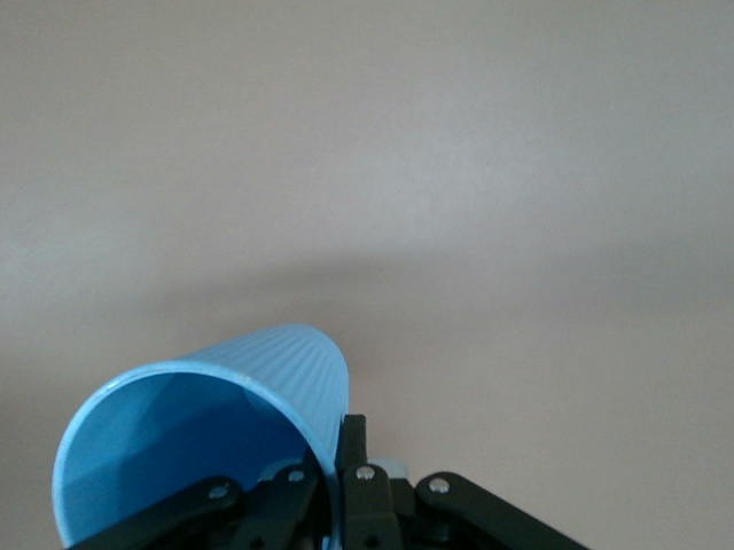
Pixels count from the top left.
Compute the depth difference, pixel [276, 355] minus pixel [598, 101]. -298 millimeters
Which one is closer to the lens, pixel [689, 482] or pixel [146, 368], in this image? pixel [146, 368]
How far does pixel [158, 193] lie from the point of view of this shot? 462 millimeters
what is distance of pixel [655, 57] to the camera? 444 millimeters
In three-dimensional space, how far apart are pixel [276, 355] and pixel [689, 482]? 564 millimeters
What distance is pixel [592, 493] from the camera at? 500 millimeters
